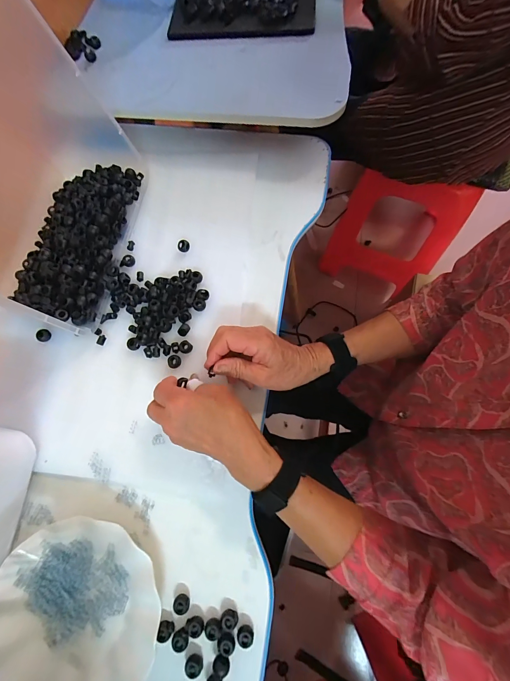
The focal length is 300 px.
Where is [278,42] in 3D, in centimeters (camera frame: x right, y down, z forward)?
(3.9, -50.7, 50.6)

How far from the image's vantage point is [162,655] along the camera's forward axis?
318mm

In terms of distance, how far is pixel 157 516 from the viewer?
36.6 centimetres

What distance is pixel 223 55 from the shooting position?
52.9cm

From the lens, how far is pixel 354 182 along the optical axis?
122.0 centimetres

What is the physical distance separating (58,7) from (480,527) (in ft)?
3.045

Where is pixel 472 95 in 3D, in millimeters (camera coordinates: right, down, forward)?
(370, -417, 508)

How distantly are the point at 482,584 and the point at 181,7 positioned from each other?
0.880 m

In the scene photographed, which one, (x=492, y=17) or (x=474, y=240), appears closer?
(x=492, y=17)

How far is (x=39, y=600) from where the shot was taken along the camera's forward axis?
0.333 meters

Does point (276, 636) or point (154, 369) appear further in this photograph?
point (276, 636)

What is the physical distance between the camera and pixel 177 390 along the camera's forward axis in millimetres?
314

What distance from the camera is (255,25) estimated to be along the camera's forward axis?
50.1 centimetres

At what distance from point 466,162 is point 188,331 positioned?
634 mm

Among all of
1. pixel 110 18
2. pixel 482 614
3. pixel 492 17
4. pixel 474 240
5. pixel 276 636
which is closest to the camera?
pixel 482 614

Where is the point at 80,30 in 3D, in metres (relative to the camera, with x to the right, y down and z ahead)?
(-0.319, -0.566, 0.540)

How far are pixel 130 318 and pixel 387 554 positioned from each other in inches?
15.54

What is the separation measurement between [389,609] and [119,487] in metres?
0.308

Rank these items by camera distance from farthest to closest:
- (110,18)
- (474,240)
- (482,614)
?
(474,240), (110,18), (482,614)

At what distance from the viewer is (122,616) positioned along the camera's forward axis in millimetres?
334

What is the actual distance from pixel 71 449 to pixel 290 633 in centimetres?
90.2

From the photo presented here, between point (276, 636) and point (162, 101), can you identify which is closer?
point (162, 101)

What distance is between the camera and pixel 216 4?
514 millimetres
